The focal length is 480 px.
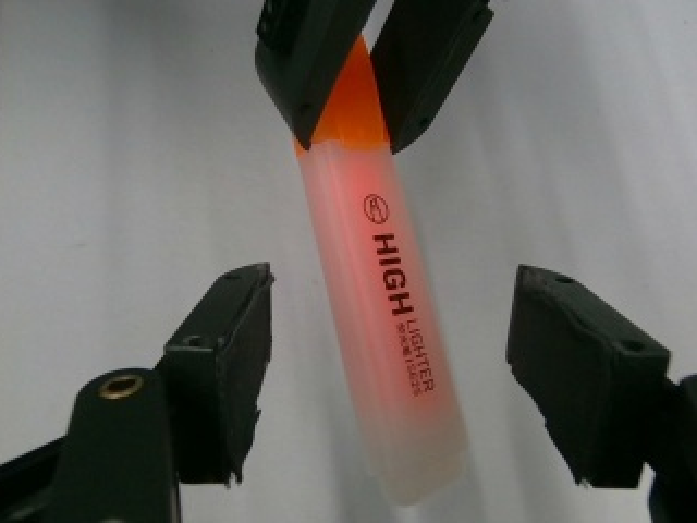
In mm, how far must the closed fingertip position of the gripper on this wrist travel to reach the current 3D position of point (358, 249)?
14

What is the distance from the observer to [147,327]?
0.560 feet

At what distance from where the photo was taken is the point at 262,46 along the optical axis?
9.9 centimetres

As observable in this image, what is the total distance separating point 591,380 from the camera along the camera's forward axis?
0.072 metres

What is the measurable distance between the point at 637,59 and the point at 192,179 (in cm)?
22.5

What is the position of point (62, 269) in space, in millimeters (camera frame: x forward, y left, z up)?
(172, 105, -3)

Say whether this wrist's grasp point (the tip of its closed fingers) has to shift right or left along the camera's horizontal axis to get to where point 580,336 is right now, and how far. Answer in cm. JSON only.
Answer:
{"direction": "right", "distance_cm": 2.9}

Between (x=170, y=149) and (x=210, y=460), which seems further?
(x=170, y=149)

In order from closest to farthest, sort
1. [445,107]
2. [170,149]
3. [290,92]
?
1. [290,92]
2. [170,149]
3. [445,107]

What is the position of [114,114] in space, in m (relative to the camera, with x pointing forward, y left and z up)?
(0.190, 0.095, 0.060)

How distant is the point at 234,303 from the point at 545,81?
0.682ft

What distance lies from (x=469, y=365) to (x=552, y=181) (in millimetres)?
92

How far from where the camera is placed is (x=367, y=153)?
110 mm

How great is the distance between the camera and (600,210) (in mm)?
212

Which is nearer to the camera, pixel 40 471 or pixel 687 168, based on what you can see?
pixel 40 471

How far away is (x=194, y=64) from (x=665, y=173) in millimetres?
220

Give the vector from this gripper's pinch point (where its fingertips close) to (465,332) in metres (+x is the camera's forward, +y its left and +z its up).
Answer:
(0.075, -0.038, -0.021)

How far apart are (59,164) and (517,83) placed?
202mm

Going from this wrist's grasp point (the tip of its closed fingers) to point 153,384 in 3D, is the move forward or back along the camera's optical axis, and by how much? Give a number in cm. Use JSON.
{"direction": "back", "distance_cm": 4.6}

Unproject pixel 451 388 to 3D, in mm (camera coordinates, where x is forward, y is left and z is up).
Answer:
(106, -23, -29)

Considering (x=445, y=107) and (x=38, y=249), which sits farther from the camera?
(x=445, y=107)

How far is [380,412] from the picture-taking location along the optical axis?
100 mm

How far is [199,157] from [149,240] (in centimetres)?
3.9

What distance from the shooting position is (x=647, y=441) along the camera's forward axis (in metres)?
0.071

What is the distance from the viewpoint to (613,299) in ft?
0.659

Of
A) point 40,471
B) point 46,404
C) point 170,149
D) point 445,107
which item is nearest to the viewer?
point 40,471

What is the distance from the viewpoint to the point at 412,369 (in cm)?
10.2
